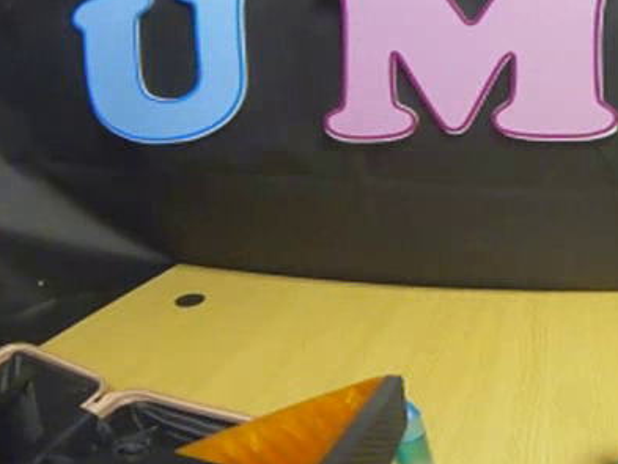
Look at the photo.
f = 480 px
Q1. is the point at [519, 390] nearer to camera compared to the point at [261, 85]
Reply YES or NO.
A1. YES

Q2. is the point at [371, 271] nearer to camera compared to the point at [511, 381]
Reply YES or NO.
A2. NO

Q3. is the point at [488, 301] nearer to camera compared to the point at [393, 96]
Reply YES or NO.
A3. NO

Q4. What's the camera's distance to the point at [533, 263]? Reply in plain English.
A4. Somewhere near 63.8 centimetres.

